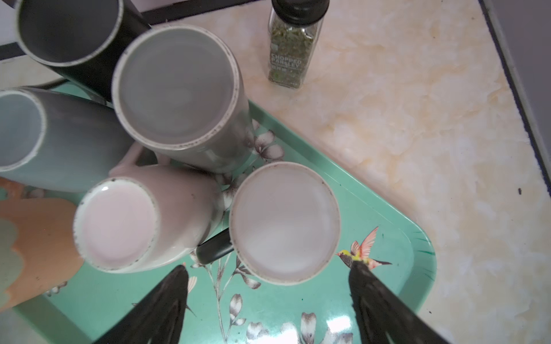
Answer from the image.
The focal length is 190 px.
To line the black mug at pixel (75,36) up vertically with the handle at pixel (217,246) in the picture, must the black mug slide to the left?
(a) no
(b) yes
a
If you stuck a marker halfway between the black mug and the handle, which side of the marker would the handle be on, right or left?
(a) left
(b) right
b
